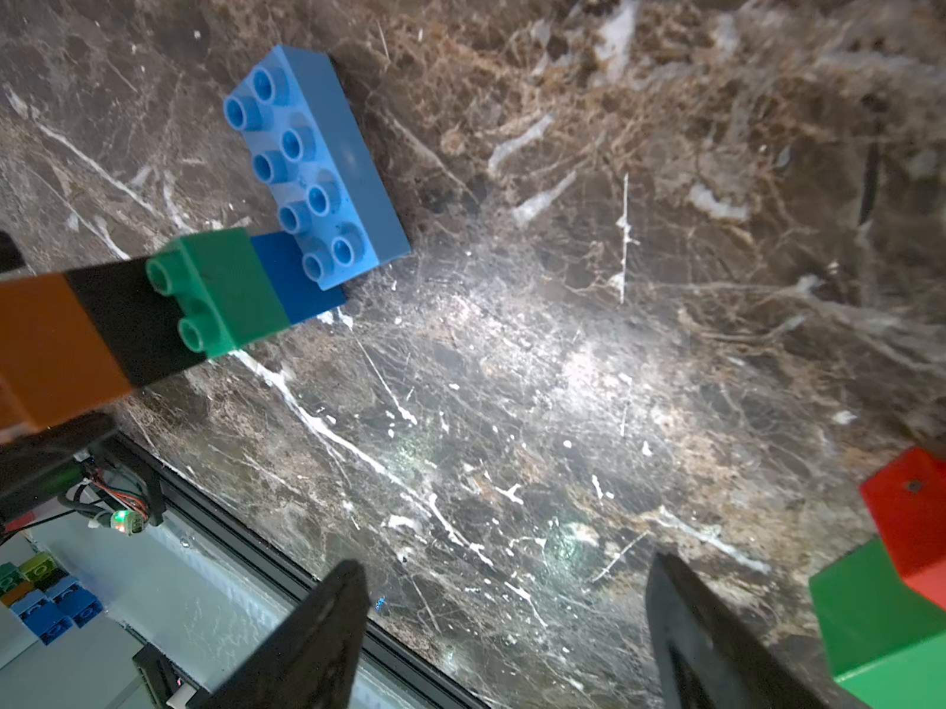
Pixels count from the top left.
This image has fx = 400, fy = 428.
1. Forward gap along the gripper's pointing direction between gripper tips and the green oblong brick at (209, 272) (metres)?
0.047 metres
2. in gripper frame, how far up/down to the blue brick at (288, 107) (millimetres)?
up: 97 millimetres
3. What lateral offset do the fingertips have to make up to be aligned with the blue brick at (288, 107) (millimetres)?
left: 71 millimetres
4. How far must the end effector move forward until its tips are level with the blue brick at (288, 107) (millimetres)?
80 millimetres
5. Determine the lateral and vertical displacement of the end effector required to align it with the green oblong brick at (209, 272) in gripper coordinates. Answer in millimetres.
left: 87 millimetres, up: 57 millimetres
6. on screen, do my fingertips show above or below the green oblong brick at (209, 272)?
below
